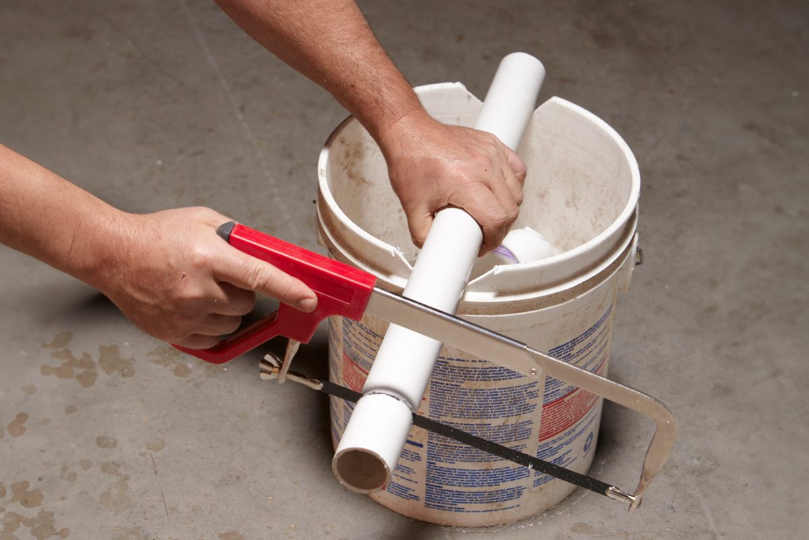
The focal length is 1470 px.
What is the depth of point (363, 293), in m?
1.177
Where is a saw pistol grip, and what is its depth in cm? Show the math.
Position in the image: (290, 320)
Endpoints: (174, 345), (371, 275)
Size in pixels = sqrt((371 - 174)^2 + (345 - 275)^2) = 209 px
Real size: about 17.0 cm
Distance from the camera = focal length * real size / size in pixels = 1470 * 17.0 / 209 = 119.6 cm
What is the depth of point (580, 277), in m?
1.306
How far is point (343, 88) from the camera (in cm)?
139.0
